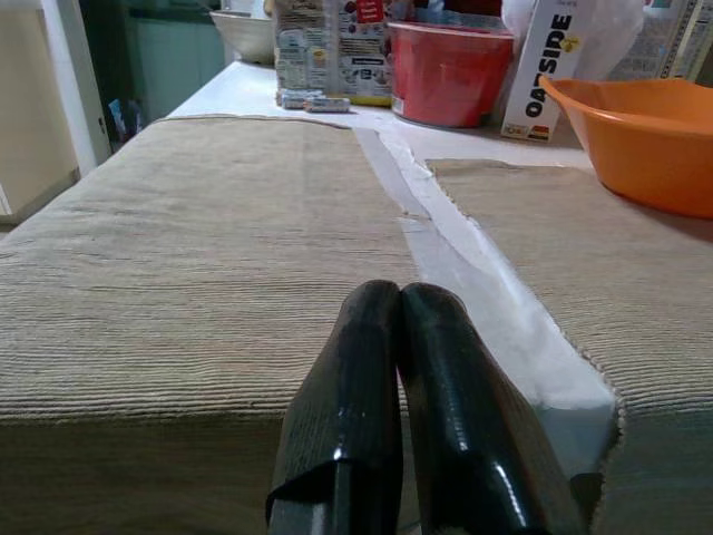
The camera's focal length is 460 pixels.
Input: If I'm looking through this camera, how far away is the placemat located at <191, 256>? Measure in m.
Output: roughly 0.185 m
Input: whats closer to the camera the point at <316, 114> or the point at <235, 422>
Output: the point at <235, 422>
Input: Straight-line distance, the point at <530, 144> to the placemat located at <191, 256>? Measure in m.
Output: roughly 0.329 m
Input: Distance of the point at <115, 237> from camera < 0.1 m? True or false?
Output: false
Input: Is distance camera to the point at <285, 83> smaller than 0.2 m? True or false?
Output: false
